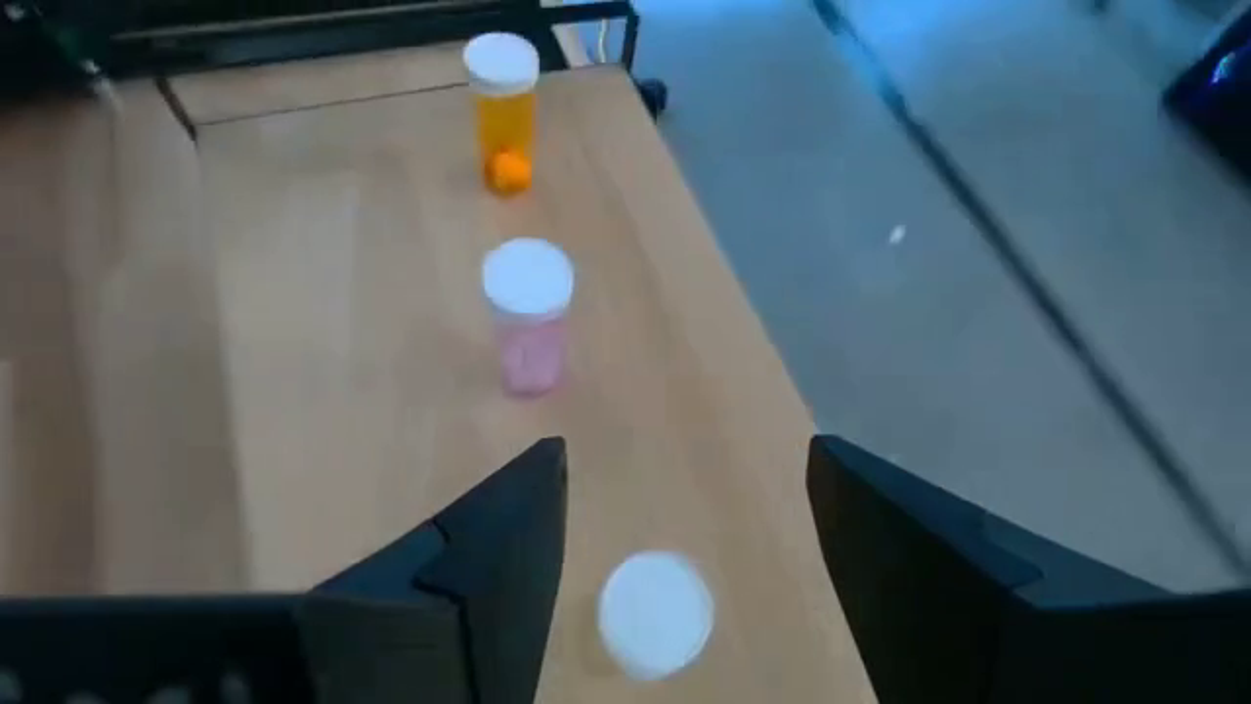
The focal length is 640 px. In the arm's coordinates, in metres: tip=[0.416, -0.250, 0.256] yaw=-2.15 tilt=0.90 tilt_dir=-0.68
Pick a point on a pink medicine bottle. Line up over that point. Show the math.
Pink medicine bottle: at (528, 266)
Going straight down, the gripper lands at: (655, 535)
Error right in the picture ~ -0.037 m
Error up in the picture ~ 0.074 m
Picture right, in the arm's axes = (cos(yaw), sin(yaw)) = (cos(-2.15), sin(-2.15)) = (-0.547, -0.837)
Picture up, in the arm's axes = (-sin(yaw), cos(yaw)) = (0.837, -0.547)
Move = error right * picture right + error up * picture up = -0.037 * (-0.547, -0.837) + 0.074 * (0.837, -0.547) = (0.082, -0.010) m
New position = tip + move = (0.416, -0.250) + (0.082, -0.010) = (0.498, -0.260) m
Length of the move = sqrt(0.082**2 + (-0.010)**2) = 0.083 m
Already lined up (within 0.02 m)? 0.083 >= 0.02, so no
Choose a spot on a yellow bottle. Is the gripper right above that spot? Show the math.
Yellow bottle: at (501, 57)
Going straight down, the gripper lands at: (655, 535)
Error right in the picture ~ -0.055 m
Error up in the picture ~ 0.162 m
Picture right, in the arm's axes = (cos(yaw), sin(yaw)) = (cos(-2.15), sin(-2.15)) = (-0.547, -0.837)
Picture up, in the arm's axes = (-sin(yaw), cos(yaw)) = (0.837, -0.547)
Move = error right * picture right + error up * picture up = -0.055 * (-0.547, -0.837) + 0.162 * (0.837, -0.547) = (0.166, -0.043) m
New position = tip + move = (0.416, -0.250) + (0.166, -0.043) = (0.582, -0.293) m
Length of the move = sqrt(0.166**2 + (-0.043)**2) = 0.171 m
Lined up (within 0.02 m)? 0.171 >= 0.02, so no
